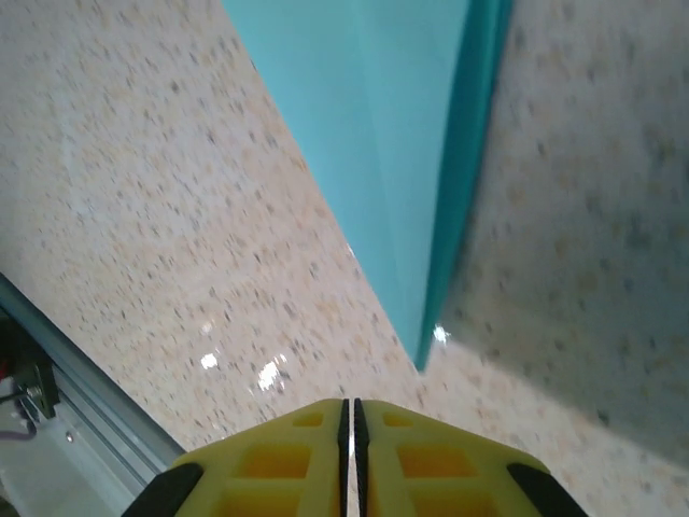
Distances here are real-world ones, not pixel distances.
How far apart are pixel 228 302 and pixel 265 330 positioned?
21mm

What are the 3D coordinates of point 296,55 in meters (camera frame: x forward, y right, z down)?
(0.111, -0.013, -0.055)

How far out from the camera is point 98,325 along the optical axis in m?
0.259

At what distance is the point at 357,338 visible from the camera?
0.129 metres

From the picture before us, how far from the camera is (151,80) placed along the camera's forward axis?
155 mm

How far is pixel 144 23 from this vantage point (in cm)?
14.8

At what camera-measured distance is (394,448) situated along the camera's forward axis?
6.7cm

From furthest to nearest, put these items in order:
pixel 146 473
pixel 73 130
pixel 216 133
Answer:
pixel 146 473 → pixel 73 130 → pixel 216 133

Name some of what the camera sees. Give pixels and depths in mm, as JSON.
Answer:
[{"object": "metal rail", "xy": [75, 416], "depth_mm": 351}, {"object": "sheet", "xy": [388, 141], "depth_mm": 98}]

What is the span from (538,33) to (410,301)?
0.063 meters

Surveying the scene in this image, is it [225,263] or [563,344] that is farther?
[225,263]

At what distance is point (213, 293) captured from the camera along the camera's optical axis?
171mm

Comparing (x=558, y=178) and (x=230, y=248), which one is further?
(x=230, y=248)

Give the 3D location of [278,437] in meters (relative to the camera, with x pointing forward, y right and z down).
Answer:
(0.071, -0.011, 0.029)

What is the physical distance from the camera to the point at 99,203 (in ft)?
0.690

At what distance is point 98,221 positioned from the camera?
8.52 inches

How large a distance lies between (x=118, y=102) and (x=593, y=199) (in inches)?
6.99

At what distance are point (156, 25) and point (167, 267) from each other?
0.313ft
